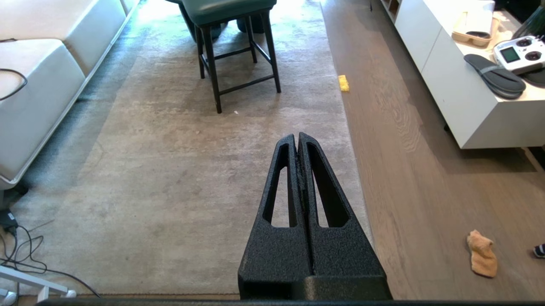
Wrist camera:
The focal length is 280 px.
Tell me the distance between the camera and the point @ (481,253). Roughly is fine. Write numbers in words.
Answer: three feet
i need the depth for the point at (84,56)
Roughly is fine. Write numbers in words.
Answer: five feet
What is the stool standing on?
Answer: A greyish-beige rug
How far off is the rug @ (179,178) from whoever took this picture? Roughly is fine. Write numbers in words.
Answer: five feet
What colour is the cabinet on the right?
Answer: The cabinet is white.
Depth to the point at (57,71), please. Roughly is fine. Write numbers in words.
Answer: five feet
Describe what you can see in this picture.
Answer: A black gripper points out over a room with a large rug, a dark stool, a pale sofa on the left, a white cabinet on the right, and a few small items on the floor.
